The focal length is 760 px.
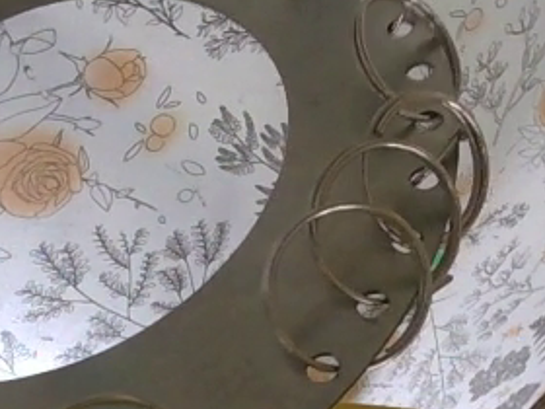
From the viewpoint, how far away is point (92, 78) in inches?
8.63

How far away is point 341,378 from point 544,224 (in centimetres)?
37.6

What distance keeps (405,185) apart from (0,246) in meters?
0.161

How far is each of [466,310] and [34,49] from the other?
1.071 ft

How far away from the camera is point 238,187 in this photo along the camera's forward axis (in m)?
0.279

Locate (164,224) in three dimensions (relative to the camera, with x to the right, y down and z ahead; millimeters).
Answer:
(-38, 8, 270)

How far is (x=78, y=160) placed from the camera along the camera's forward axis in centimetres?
23.3

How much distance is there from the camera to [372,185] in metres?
0.114

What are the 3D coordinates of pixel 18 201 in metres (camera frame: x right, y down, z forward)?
(-0.076, -0.001, 0.230)

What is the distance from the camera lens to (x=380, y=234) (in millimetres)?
108

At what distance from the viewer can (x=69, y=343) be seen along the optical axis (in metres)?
0.278

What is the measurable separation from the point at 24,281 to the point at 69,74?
0.074 metres

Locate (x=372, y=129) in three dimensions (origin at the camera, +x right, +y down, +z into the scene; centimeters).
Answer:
(1.6, -1.1, 12.0)

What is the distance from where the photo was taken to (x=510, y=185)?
391mm

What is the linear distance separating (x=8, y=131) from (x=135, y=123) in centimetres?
3.9

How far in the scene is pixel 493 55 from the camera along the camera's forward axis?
0.317 metres

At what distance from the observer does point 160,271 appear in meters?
0.283
